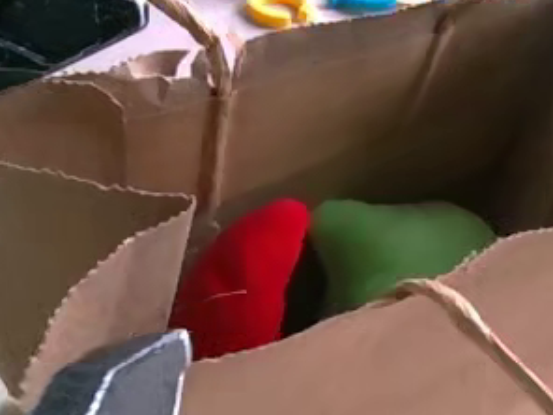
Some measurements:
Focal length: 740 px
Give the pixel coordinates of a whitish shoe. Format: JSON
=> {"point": null}
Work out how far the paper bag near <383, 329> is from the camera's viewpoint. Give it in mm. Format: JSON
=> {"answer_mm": 159}
